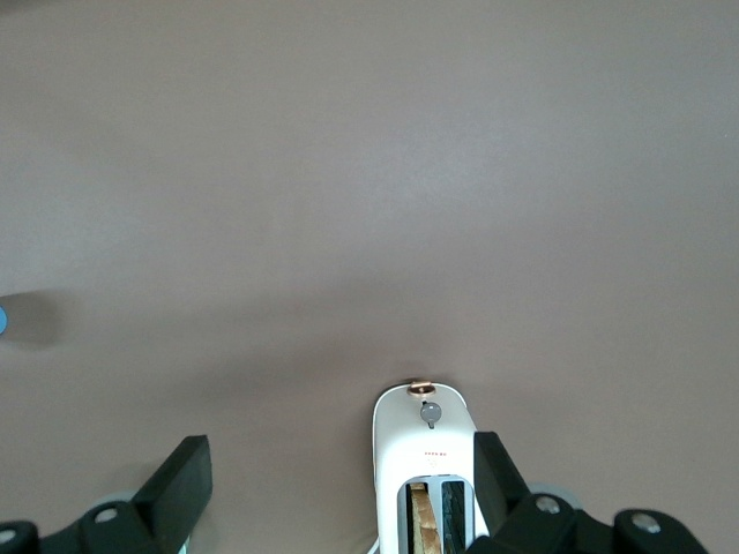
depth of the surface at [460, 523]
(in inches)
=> 20.3 in.
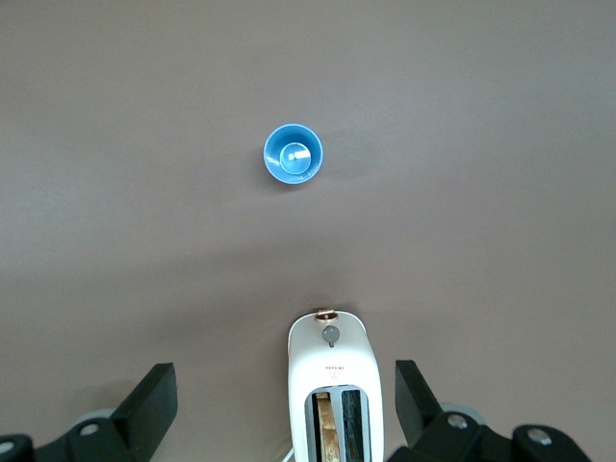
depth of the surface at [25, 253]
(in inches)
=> 25.2 in.
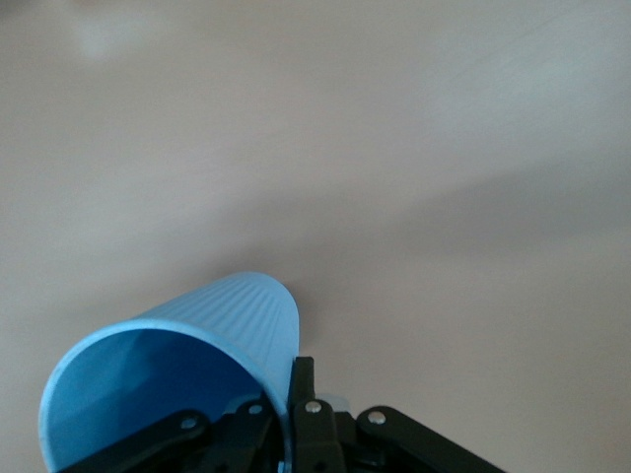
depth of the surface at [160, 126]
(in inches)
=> 16.2 in.
